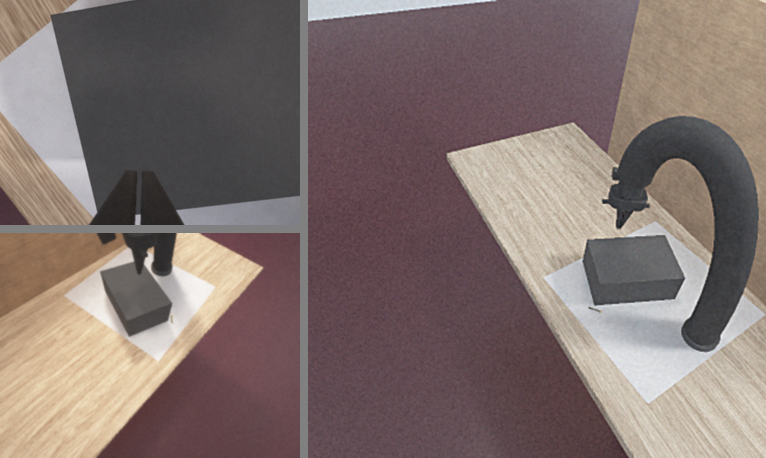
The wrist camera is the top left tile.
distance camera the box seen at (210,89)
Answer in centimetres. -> Somewhere near 20.5 centimetres.
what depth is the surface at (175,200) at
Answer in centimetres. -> Looks like 23.2 centimetres.
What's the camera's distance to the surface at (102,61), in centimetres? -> About 19.9 centimetres.
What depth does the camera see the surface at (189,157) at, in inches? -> Maybe 8.7 inches.
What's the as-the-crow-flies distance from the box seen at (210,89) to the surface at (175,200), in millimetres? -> That's roughly 85 millimetres.
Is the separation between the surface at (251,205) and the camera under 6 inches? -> no
